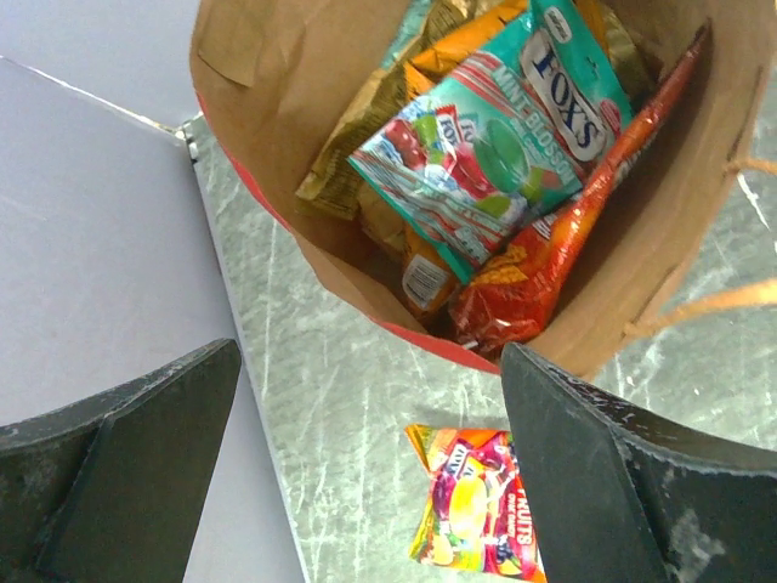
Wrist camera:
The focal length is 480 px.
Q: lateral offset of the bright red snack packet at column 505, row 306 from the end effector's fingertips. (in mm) Right by 71 mm.
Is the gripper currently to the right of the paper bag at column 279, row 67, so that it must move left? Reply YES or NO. YES.
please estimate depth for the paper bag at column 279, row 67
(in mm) Roughly 318 mm.
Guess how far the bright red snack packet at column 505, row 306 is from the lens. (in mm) Roughly 297 mm.
